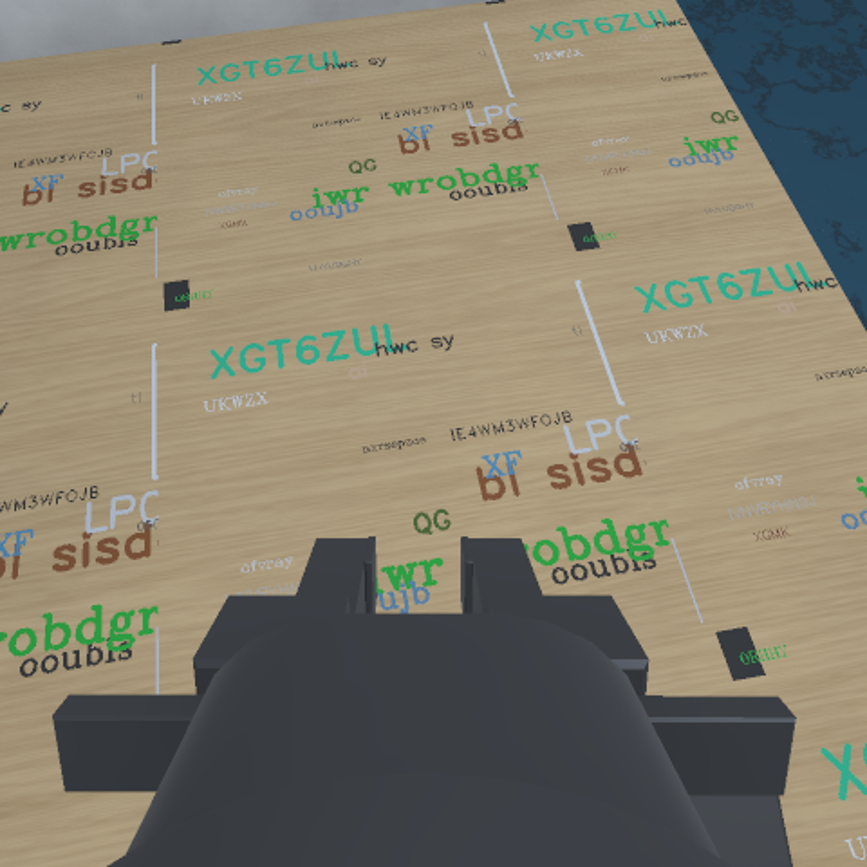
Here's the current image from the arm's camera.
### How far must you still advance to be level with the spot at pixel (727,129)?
272 mm

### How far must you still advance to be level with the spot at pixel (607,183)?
245 mm

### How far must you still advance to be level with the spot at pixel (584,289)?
197 mm

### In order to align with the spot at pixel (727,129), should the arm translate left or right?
Right

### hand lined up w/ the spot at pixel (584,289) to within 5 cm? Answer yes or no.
No

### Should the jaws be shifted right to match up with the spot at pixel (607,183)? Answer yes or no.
Yes

